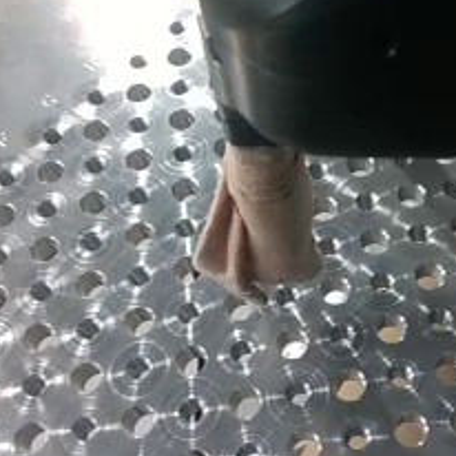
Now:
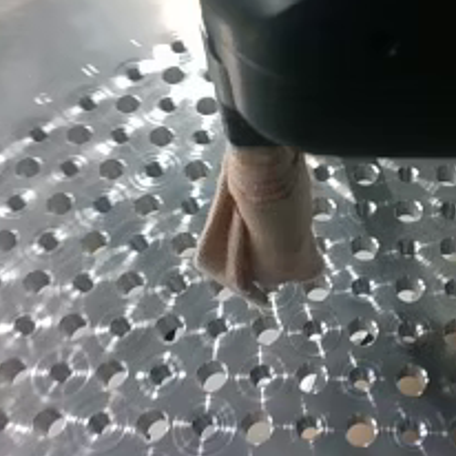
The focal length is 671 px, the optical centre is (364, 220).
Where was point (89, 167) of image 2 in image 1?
[114, 161]
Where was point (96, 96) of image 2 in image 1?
[102, 90]
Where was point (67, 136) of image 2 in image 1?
[82, 134]
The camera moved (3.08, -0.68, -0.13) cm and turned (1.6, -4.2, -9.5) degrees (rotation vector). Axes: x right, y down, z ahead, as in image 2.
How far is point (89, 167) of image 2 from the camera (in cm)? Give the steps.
Match in image 1: (114, 161)
Lens distortion: small
With the camera's turn undone = (114, 161) rotated by (-1.6, 4.2, 9.5) degrees = (180, 146)
Parallax in x = 180 - 89 = 91 px
Pixels from centre = 180 - 364 = -184 px
Depth = (focal length × move right - pixels from centre × move ahead) / parallax = (671 × 3.08 - (-184) × (-0.13)) / 91 = (2066.68 - 23.92) / 91 = 2042.76 / 91 = 22.4 cm
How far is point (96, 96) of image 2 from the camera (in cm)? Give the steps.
Match in image 1: (102, 90)
Lens distortion: small
With the camera's turn undone = (102, 90) rotated by (-1.6, 4.2, 9.5) degrees = (181, 76)
Parallax in x = 181 - 96 = 85 px
Pixels from centre = 181 - 364 = -183 px
Depth = (focal length × move right - pixels from centre × move ahead) / parallax = (671 × 3.08 - (-183) × (-0.13)) / 85 = (2066.68 - 23.79) / 85 = 2042.89 / 85 = 24.0 cm
